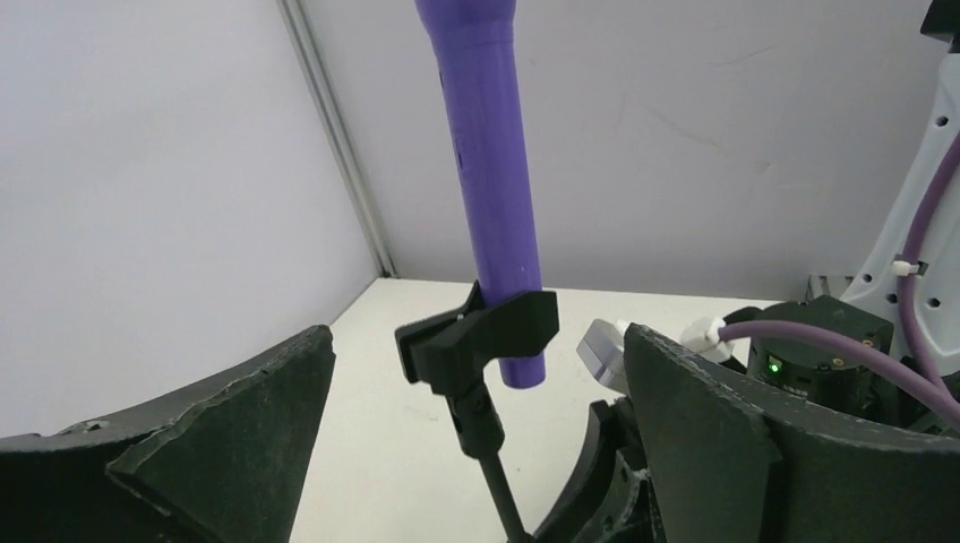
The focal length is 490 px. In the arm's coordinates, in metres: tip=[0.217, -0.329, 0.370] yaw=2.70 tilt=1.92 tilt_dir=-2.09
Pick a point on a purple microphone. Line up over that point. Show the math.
Purple microphone: pixel (468, 25)
Spot straight below the gripper: below the image
Offset right in the image ≈ 0.011 m
Offset up in the image ≈ 0.083 m
Image right, in the arm's axes = (cos(yaw), sin(yaw)) = (cos(2.70), sin(2.70)) = (-0.904, 0.427)
Image up, in the arm's axes = (-sin(yaw), cos(yaw)) = (-0.427, -0.904)
Move = offset right × image right + offset up × image up = 0.011 × (-0.904, 0.427) + 0.083 × (-0.427, -0.904) = (-0.045, -0.070) m
Target = tip + move = (0.217, -0.329) + (-0.045, -0.070) = (0.172, -0.399) m
Length of the move = √((-0.045)² + (-0.070)²) = 0.083 m
Lined up already (within 0.02 m)? 0.083 ≥ 0.02, so no
